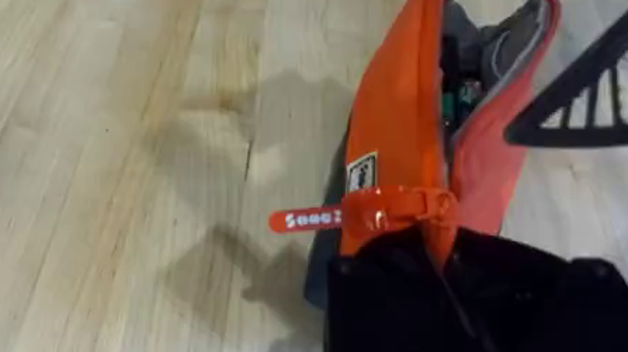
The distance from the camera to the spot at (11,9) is 34 cm.
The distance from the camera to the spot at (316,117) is 33 cm.
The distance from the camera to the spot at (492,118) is 21 cm.
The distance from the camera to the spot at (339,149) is 32 cm.
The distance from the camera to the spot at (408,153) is 20 cm.
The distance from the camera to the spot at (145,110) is 31 cm.
